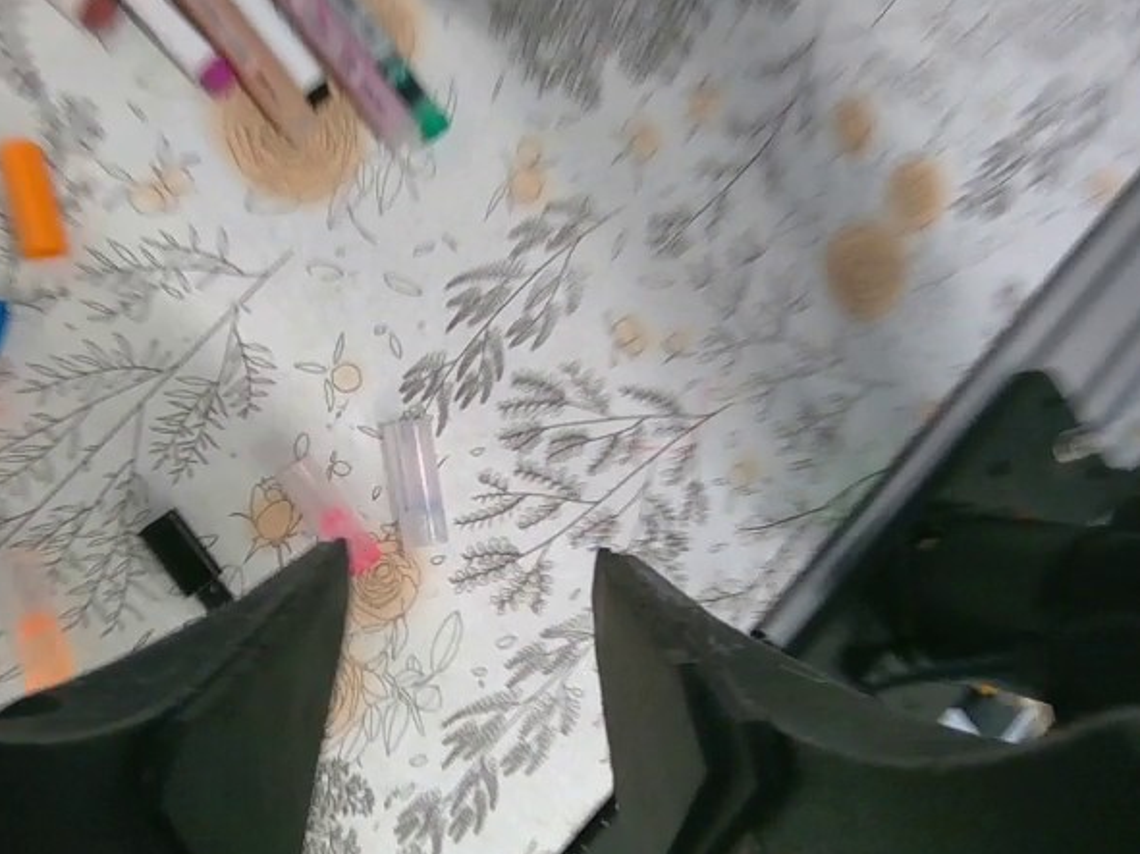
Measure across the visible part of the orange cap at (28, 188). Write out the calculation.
Physical size ≈ 3.2 cm
Edges: (16, 140), (45, 258)
Apparent size = sqrt((45 - 16)^2 + (258 - 140)^2) = 122 px
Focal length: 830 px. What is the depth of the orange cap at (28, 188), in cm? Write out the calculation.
Depth = focal length * physical size / apparent size = 830 * 3.2 / 122 = 21.8 cm
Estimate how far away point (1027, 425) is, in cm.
33.6
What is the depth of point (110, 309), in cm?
23.8
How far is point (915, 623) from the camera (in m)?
0.31
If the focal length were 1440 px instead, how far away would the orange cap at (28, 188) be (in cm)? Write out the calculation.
Depth = focal length * physical size / apparent size = 1440 * 3.2 / 122 = 37.8 cm
